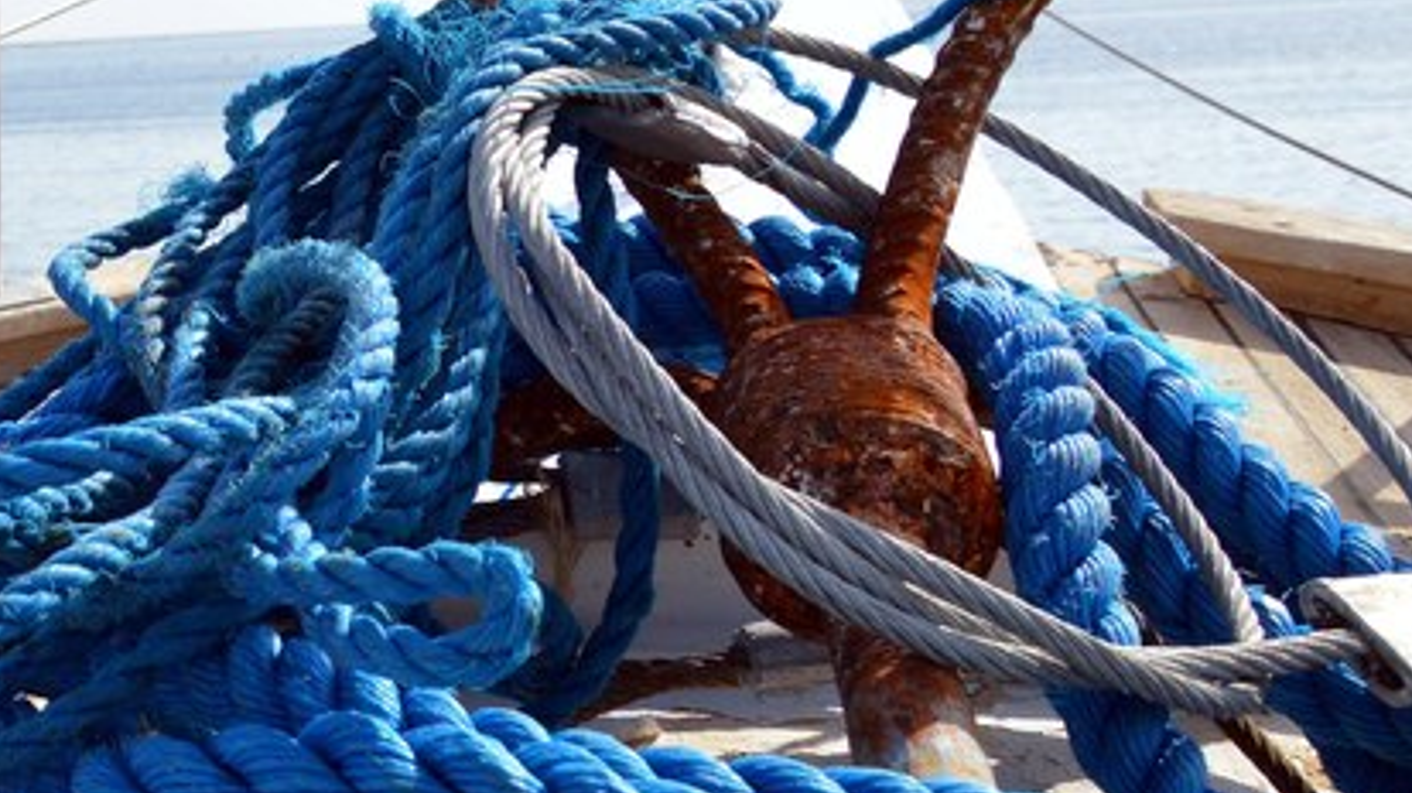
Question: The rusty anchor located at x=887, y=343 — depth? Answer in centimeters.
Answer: Around 205 cm.

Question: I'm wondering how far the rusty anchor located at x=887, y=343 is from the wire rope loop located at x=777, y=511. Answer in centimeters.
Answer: 25 cm

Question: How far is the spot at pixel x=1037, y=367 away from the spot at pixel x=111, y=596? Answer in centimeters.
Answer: That's roughly 66 cm.

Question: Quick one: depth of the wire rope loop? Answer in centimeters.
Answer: Maybe 183 cm.

